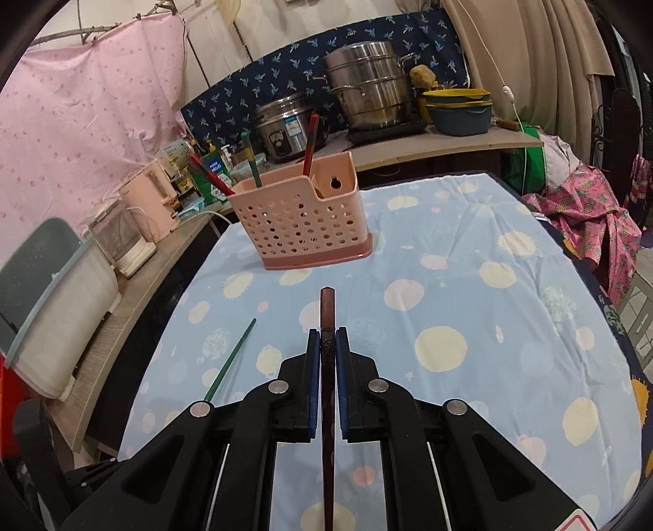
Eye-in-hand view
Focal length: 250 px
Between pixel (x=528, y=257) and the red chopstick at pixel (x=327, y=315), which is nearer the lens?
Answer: The nearer one is the red chopstick at pixel (x=327, y=315).
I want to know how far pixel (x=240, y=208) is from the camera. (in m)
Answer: It's about 0.355 metres away.
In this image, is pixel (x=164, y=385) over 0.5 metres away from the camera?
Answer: No.
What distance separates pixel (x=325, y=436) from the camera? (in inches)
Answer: Roughly 4.1 inches.
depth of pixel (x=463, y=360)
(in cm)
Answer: It's roughly 20.8 centimetres from the lens.
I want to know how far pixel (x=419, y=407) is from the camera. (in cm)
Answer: Roughly 6.8 centimetres.
